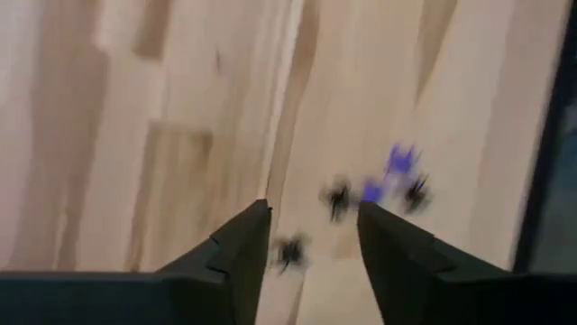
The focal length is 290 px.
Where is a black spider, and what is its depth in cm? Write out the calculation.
Location: (417, 192)
Opposite edges: (414, 180), (418, 208)
Size in pixels = sqrt((418 - 414)^2 + (208 - 180)^2) = 28 px
Actual size: about 2.3 cm
Depth = focal length * actual size / size in pixels = 290 * 2.3 / 28 = 23.8 cm
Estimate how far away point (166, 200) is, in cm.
20.2
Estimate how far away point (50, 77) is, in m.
0.19
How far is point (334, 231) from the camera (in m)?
0.23
